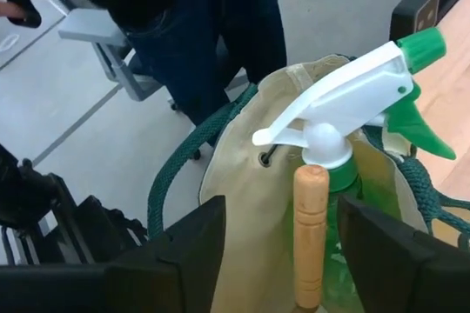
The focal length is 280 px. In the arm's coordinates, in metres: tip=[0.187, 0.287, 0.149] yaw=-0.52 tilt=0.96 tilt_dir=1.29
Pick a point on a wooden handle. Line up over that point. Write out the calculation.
Wooden handle: at (311, 235)
Spot straight below the gripper: (292, 219)
Offset right in the image ≈ 0.007 m
Offset up in the image ≈ -0.006 m
Image right, in the arm's axes = (cos(yaw), sin(yaw)) = (cos(-0.52), sin(-0.52)) = (0.868, -0.497)
Image up, in the arm's axes = (-sin(yaw), cos(yaw)) = (0.497, 0.868)
Move = offset right · image right + offset up · image up = 0.007 · (0.868, -0.497) + (-0.006) · (0.497, 0.868) = (0.003, -0.009) m
Target = tip + move = (0.187, 0.287) + (0.003, -0.009) = (0.190, 0.278) m
Distance to move = √(0.003² + (-0.009)²) = 0.009 m
Already lined up (within 0.02 m)? 0.009 < 0.02, so yes
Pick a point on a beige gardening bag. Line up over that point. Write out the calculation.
Beige gardening bag: at (240, 165)
Spot straight below the gripper: (292, 219)
Offset right in the image ≈ -0.027 m
Offset up in the image ≈ 0.035 m
Image right, in the arm's axes = (cos(yaw), sin(yaw)) = (cos(-0.52), sin(-0.52)) = (0.868, -0.497)
Image up, in the arm's axes = (-sin(yaw), cos(yaw)) = (0.497, 0.868)
Move = offset right · image right + offset up · image up = -0.027 · (0.868, -0.497) + 0.035 · (0.497, 0.868) = (-0.006, 0.044) m
Target = tip + move = (0.187, 0.287) + (-0.006, 0.044) = (0.181, 0.331) m
Distance to move = √((-0.006)² + 0.044²) = 0.044 m
Already lined up (within 0.02 m)? 0.044 ≥ 0.02, so no
